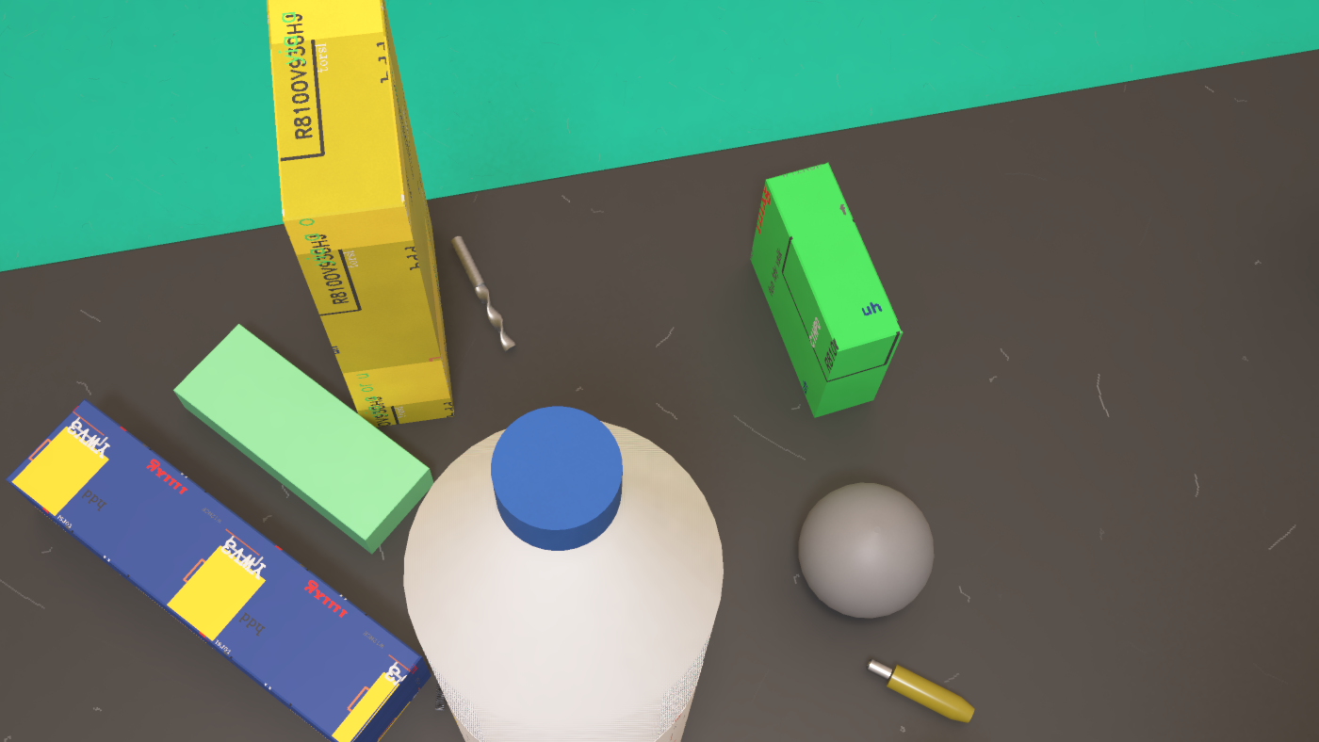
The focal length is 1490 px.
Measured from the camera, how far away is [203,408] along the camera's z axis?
0.652 meters

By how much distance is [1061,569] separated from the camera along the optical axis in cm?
65.9

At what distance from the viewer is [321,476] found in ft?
2.104

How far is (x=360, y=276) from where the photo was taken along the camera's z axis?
1.782 ft

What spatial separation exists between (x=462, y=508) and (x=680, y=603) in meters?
0.062

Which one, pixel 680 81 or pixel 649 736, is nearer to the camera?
pixel 649 736

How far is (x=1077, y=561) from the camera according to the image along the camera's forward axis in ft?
2.166

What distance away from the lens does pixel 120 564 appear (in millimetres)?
606

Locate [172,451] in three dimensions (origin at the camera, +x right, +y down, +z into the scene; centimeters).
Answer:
(-21.7, 3.6, 66.5)

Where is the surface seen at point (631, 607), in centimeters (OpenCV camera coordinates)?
(-0.7, 6.0, 37.4)

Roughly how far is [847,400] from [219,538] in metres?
0.279

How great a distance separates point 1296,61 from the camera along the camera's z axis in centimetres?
77.4

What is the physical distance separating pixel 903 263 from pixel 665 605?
0.371 m

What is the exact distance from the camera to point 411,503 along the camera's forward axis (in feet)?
2.142

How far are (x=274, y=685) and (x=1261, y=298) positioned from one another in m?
0.487

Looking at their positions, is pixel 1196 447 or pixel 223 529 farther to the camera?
pixel 1196 447

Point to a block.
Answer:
(305, 438)

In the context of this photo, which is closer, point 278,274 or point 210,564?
point 210,564
